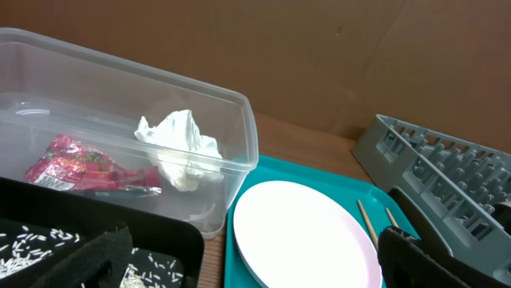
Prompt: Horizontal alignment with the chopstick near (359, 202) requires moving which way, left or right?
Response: Right

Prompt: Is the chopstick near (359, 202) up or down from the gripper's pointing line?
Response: Down

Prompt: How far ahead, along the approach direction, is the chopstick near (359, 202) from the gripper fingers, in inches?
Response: 11.1 in

